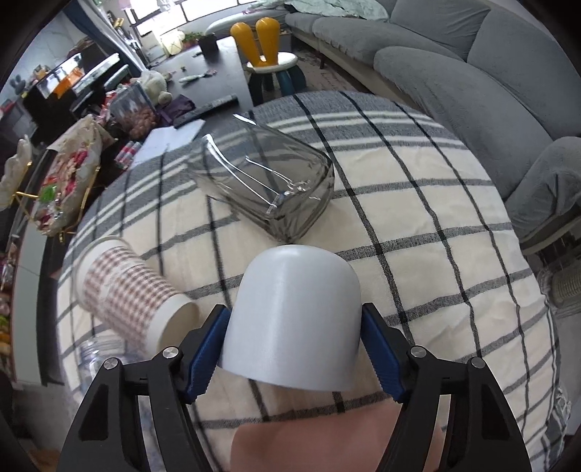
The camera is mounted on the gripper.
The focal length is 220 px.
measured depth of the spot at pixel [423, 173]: 18cm.
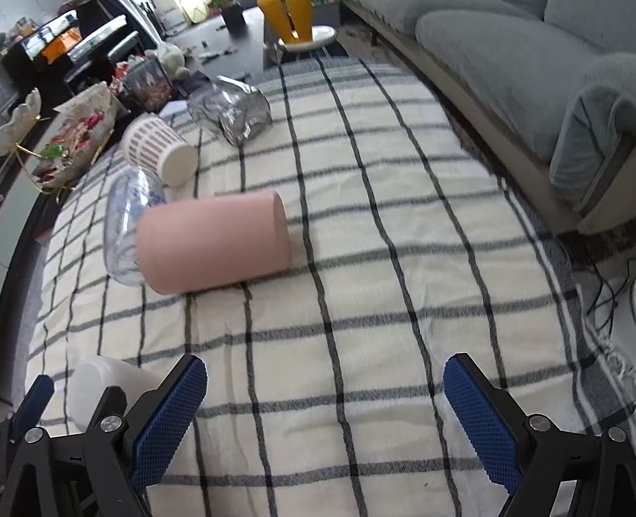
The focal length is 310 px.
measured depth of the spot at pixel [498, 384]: 17cm.
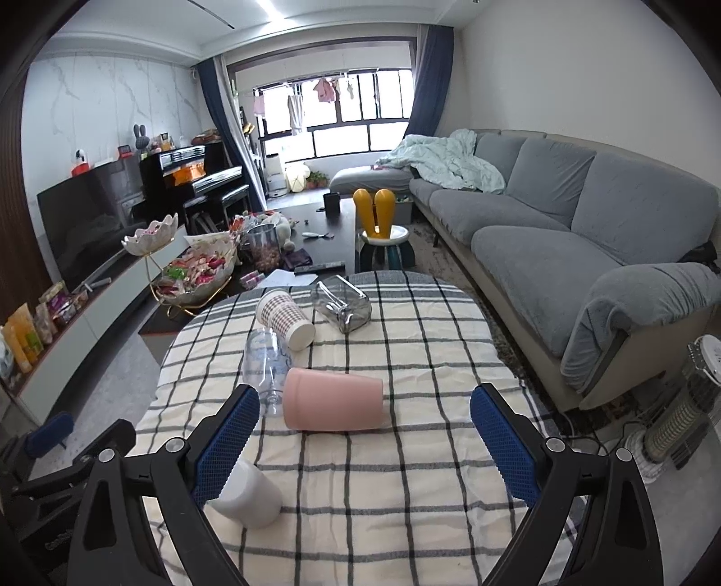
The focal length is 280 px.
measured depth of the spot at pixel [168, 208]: 192cm.
